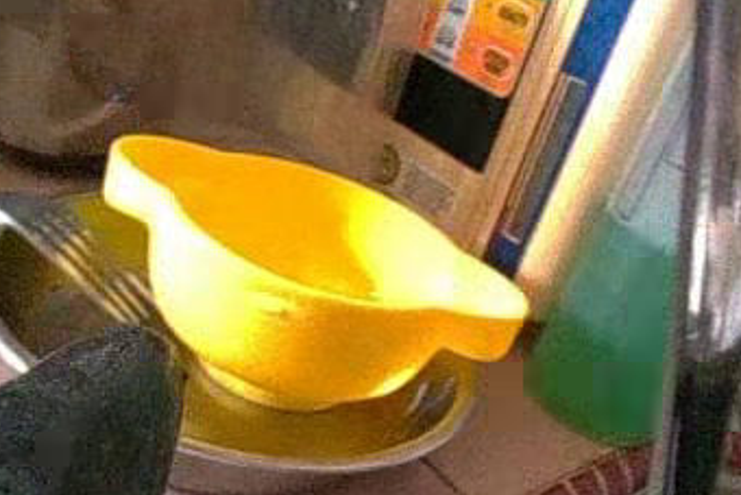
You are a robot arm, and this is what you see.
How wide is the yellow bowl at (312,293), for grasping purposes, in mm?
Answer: Roughly 117 millimetres.
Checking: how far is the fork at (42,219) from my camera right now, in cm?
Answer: 28.3 centimetres, roughly.
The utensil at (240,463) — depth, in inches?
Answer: About 8.7 inches.
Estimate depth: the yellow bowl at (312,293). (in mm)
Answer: About 242 millimetres from the camera.
